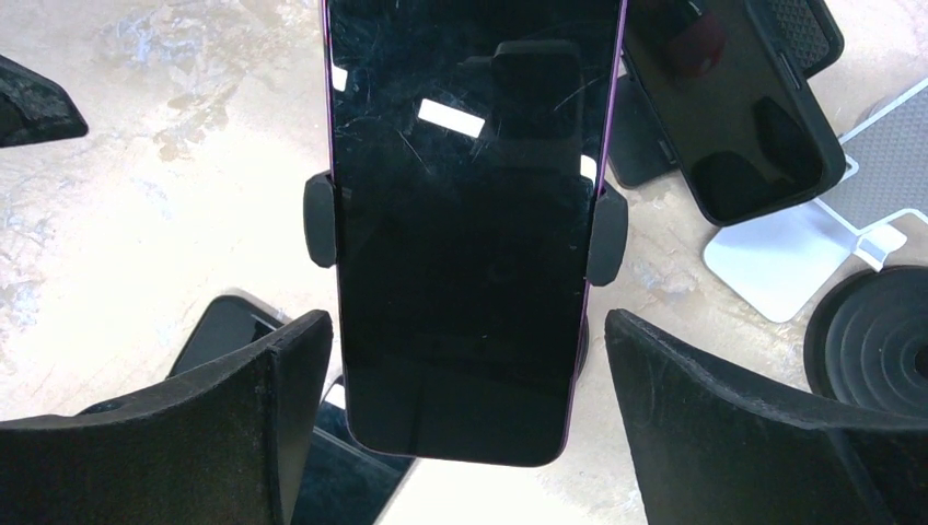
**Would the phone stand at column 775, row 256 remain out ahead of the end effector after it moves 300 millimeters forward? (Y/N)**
N

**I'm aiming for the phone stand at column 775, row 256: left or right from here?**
right

